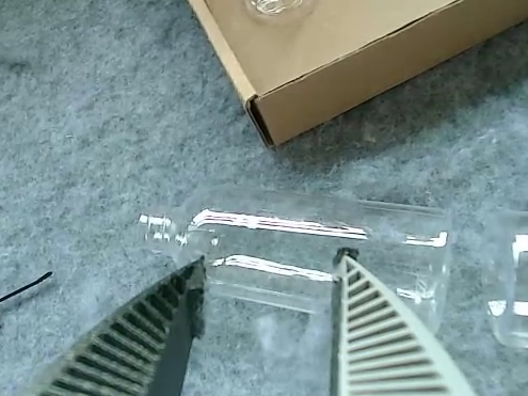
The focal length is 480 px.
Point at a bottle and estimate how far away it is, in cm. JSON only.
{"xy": [268, 246], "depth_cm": 19.8}
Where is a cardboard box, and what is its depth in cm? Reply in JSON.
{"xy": [399, 11], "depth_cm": 21.1}
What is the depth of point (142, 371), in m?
0.094
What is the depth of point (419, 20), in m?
0.162
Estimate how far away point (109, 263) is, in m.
0.218
